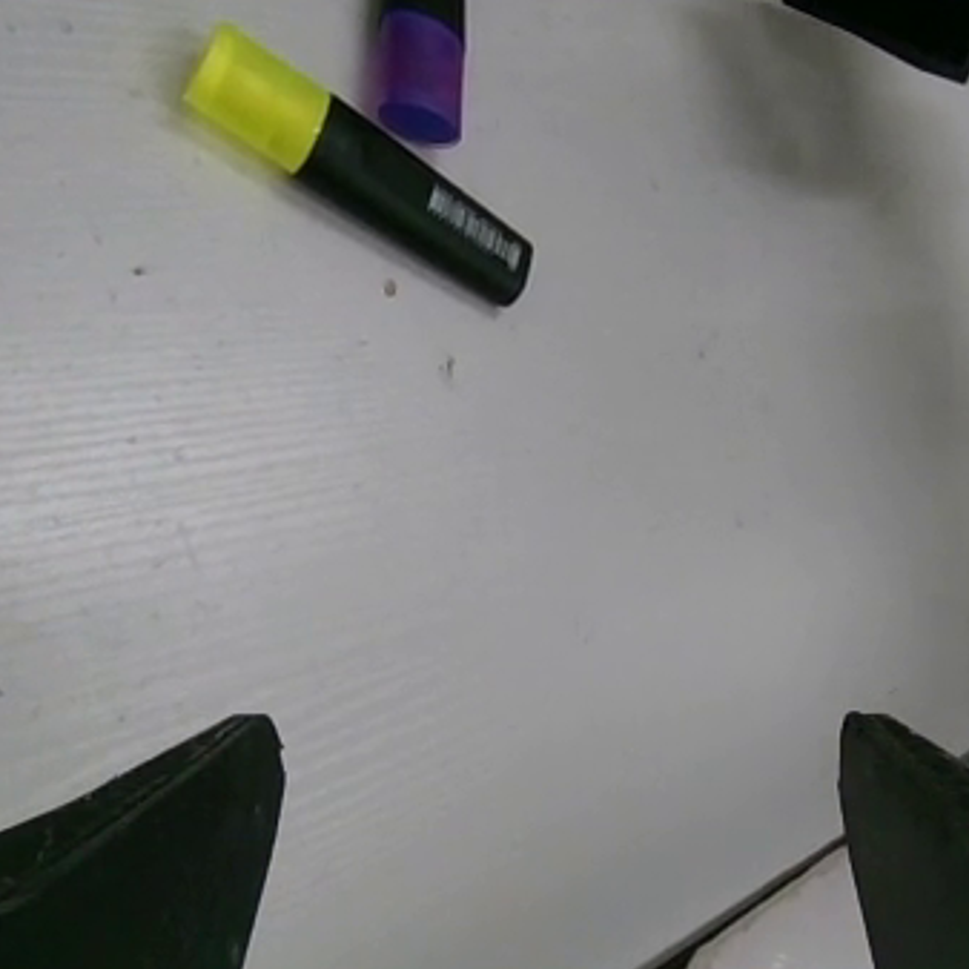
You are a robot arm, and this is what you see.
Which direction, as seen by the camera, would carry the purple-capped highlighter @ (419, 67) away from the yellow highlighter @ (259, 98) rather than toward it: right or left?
right
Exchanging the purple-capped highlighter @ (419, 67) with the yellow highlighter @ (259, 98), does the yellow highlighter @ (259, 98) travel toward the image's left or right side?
right
